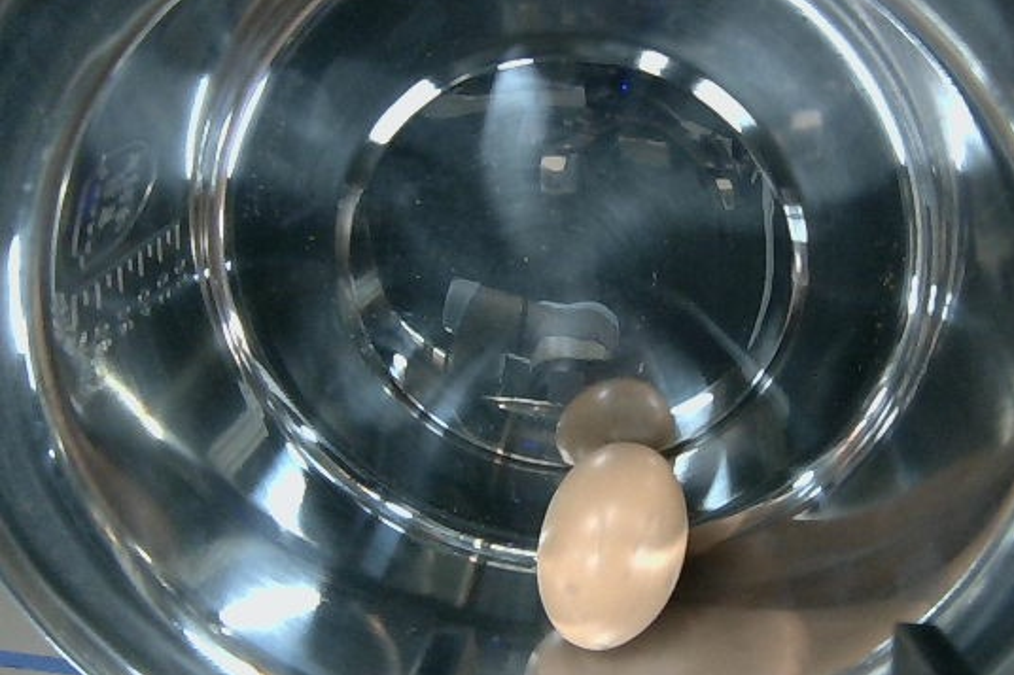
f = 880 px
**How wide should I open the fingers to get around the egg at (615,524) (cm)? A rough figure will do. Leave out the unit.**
4

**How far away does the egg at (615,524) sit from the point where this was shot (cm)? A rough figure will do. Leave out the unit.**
25

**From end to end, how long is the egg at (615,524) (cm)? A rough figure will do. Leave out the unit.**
6

